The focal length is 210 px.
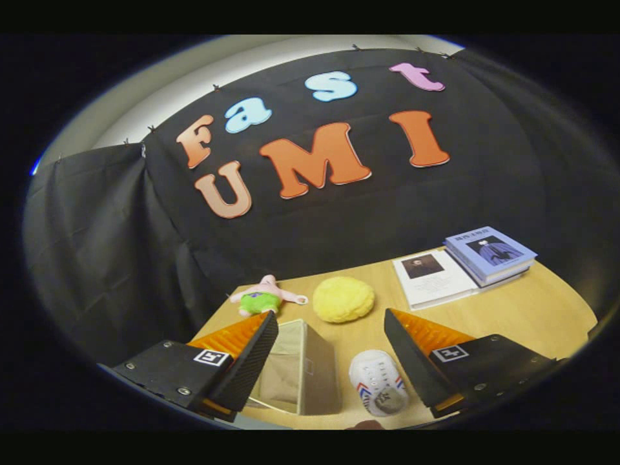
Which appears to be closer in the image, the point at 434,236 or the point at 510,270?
the point at 510,270

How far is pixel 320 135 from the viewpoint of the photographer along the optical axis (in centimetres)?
78.7

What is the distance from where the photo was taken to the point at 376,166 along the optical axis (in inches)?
30.66

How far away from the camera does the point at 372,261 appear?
0.92 meters

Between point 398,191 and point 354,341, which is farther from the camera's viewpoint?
point 398,191

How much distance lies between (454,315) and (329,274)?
0.54 metres

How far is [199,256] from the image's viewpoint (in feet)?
3.92

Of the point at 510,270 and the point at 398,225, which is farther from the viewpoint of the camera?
the point at 398,225

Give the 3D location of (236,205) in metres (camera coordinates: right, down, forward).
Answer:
(-0.364, -0.157, 0.997)

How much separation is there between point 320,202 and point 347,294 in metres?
0.52

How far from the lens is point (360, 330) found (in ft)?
1.50

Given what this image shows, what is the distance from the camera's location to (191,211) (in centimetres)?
108.7

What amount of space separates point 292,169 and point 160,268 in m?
1.02

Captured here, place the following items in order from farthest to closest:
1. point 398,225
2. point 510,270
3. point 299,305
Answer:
point 398,225, point 299,305, point 510,270

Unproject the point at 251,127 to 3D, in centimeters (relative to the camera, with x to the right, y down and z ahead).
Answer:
(-28.0, -55.2, 83.8)

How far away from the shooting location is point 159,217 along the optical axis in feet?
3.58

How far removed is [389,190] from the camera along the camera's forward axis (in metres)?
0.80

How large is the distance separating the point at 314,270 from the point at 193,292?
32.09 inches

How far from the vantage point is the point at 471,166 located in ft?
2.18

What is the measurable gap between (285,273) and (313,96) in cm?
97.6

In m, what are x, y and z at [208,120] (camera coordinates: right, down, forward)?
(-0.548, -0.672, 0.866)

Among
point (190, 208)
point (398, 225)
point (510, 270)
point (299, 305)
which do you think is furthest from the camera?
point (190, 208)

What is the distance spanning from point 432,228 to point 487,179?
0.39 metres
